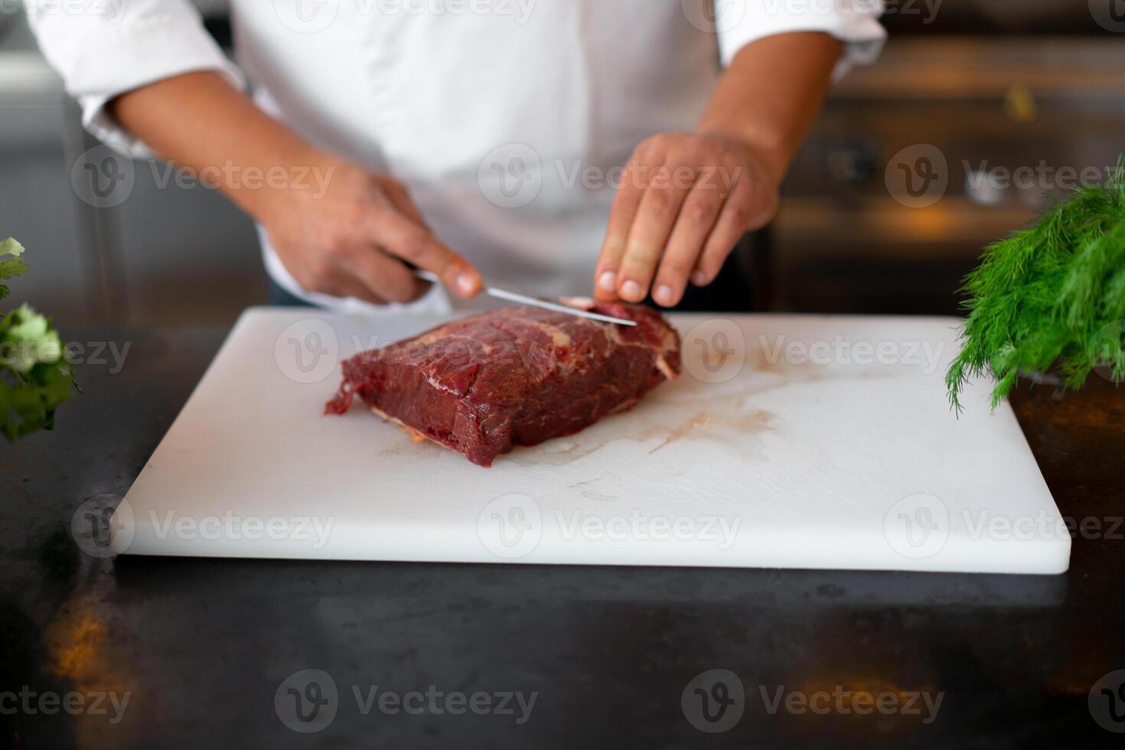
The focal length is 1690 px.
Relative to the camera, is the raw beef steak at (511,375) nearer than the spot at (84,628)? Return JSON. Answer: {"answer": false}
Is the white plastic cutting board at (626,477) at less than 60 cm from the camera? Return JSON. Answer: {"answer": false}
What's the as-the-crow-flies distance from the white plastic cutting board at (626,477) to the raw beef steak at (511,375), in centimeters? Return JSON. Answer: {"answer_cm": 9.0}
Please report the distance between the lens and the spot at (314,627). I need it in centimeters. Return JSON. Answer: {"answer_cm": 82.1}
